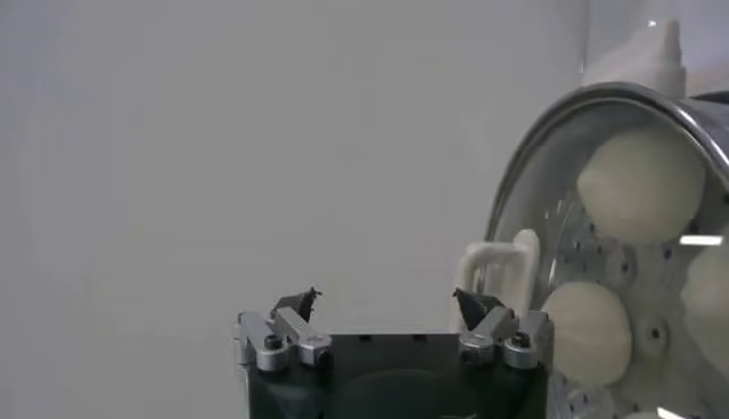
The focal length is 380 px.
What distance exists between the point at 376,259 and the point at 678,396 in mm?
399

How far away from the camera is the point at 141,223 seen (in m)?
0.551

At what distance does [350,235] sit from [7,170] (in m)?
0.512

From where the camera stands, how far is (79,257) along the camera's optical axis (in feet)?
1.774

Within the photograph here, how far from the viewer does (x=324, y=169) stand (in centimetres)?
60.0

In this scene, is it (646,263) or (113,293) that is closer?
(646,263)

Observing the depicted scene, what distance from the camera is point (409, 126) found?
2.048 feet

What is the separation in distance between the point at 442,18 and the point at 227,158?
0.441m

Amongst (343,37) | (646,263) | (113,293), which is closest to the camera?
(646,263)

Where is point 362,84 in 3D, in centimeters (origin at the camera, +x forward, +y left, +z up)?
(63.0, 0.6, 21.2)

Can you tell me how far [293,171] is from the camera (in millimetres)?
594

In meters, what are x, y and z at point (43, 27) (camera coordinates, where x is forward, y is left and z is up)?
(0.567, 0.492, 0.279)

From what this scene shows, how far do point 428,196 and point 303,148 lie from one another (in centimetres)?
21.6

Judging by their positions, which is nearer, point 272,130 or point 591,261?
point 591,261

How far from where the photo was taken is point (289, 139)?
604 millimetres

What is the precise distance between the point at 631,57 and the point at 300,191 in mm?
515

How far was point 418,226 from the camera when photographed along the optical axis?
0.600 metres

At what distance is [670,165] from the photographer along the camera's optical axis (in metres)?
0.230

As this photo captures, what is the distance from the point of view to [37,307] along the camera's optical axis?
52.6cm

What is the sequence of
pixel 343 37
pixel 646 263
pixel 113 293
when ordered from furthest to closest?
pixel 343 37 > pixel 113 293 > pixel 646 263

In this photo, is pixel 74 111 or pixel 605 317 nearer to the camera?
pixel 605 317

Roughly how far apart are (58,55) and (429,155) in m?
0.601

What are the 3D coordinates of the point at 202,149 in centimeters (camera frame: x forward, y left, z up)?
(57.4, 25.2, 9.4)
